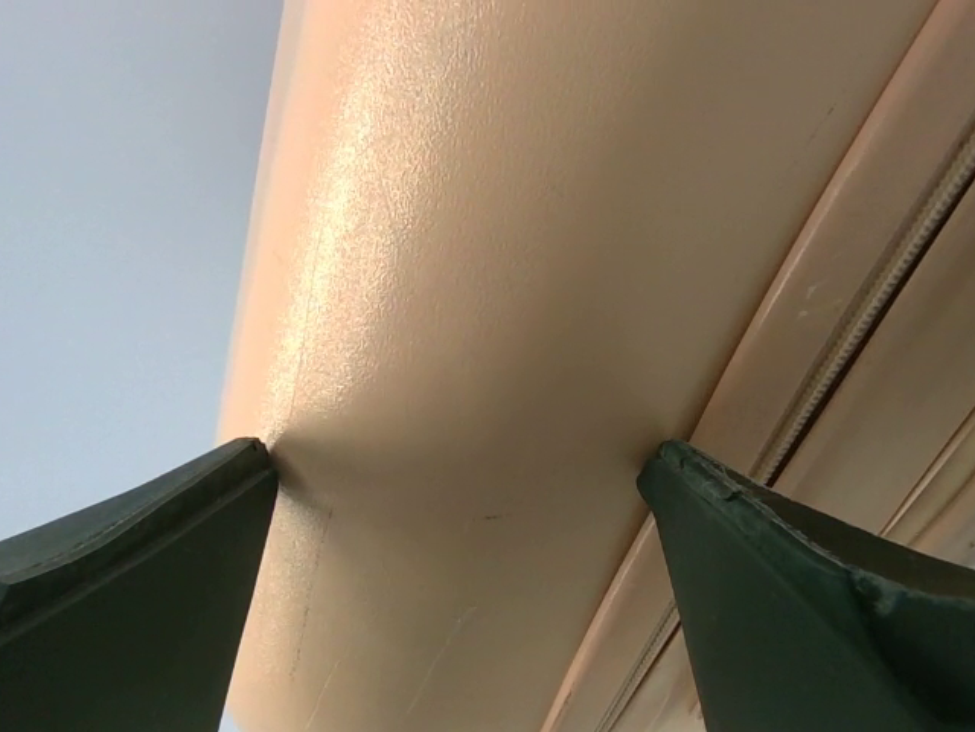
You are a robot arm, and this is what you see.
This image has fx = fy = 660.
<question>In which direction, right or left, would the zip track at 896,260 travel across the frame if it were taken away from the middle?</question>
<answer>right</answer>
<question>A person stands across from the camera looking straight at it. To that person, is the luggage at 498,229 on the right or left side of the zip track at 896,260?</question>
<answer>right</answer>
